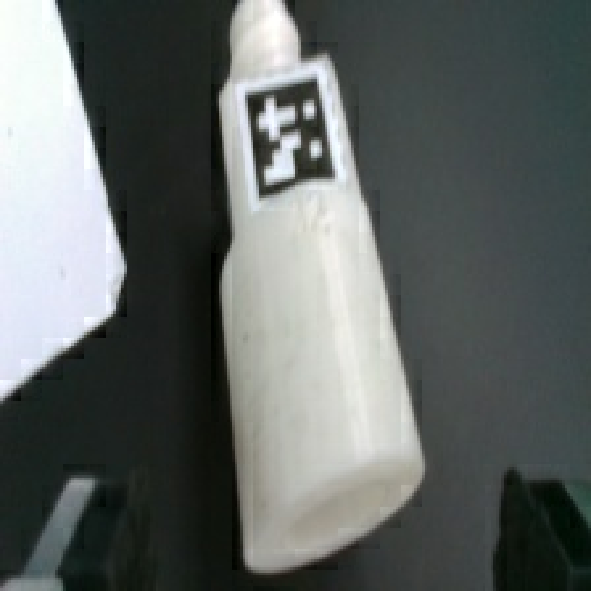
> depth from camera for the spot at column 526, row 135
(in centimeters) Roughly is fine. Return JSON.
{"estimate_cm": 15}
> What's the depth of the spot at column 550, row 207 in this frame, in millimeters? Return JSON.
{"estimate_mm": 148}
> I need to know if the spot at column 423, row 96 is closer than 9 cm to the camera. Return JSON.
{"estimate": false}
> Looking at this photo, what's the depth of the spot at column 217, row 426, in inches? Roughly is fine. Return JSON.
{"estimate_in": 5}
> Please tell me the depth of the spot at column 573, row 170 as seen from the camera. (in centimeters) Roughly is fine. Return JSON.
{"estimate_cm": 15}
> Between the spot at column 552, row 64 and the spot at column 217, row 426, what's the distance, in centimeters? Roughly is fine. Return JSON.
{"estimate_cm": 15}
